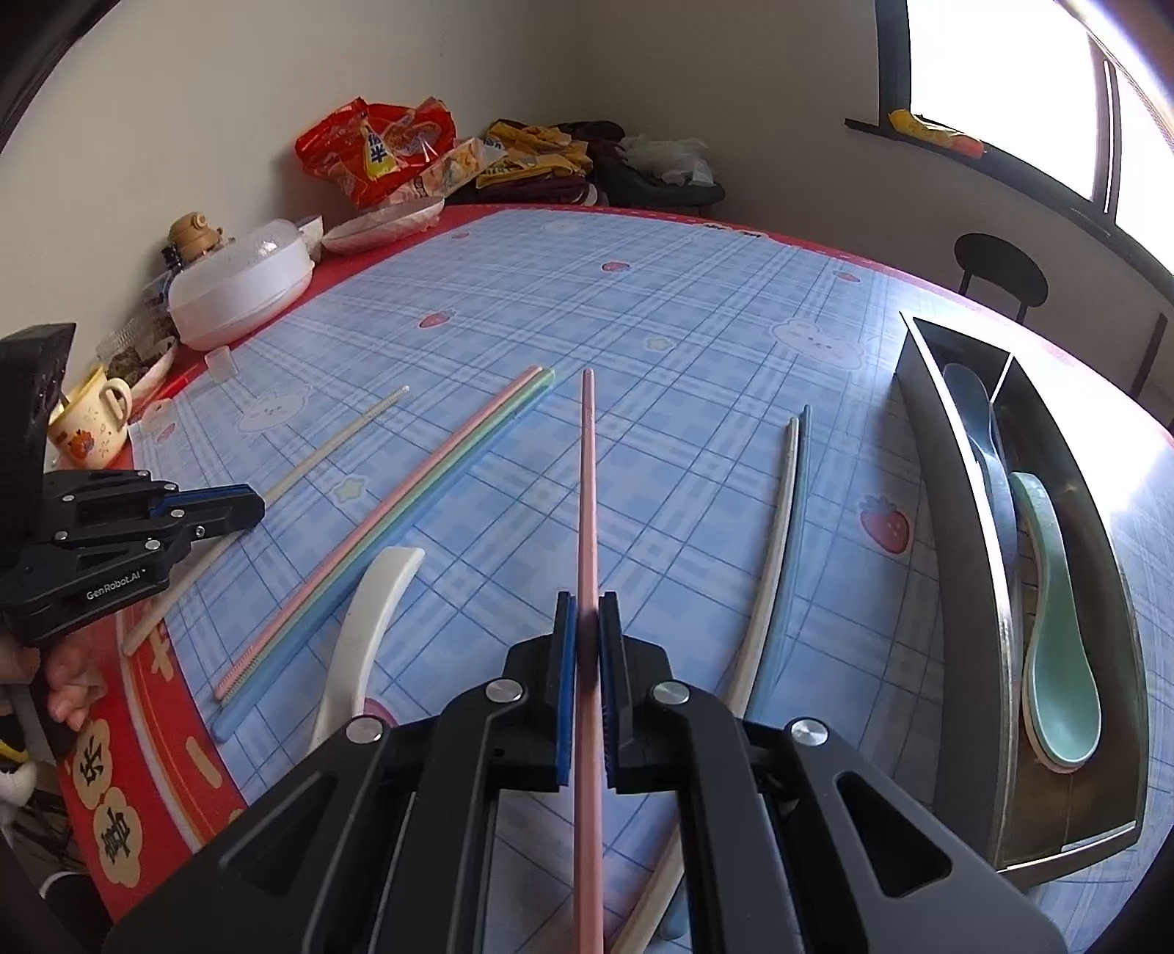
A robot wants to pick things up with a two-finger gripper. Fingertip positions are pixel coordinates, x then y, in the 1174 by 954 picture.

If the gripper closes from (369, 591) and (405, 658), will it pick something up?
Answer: No

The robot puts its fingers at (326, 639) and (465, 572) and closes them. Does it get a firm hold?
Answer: Yes

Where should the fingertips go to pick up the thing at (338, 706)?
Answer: [[349, 763], [395, 542]]

